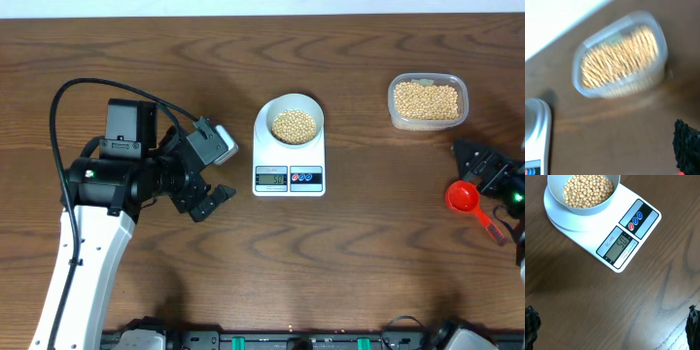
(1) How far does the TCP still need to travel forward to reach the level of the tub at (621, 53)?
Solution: 21.5 centimetres
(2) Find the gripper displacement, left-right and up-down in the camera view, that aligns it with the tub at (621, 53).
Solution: right: 5.5 centimetres, then up: 0.7 centimetres
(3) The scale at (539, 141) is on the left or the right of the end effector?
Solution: left
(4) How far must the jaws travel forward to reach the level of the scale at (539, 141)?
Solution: 20.3 centimetres
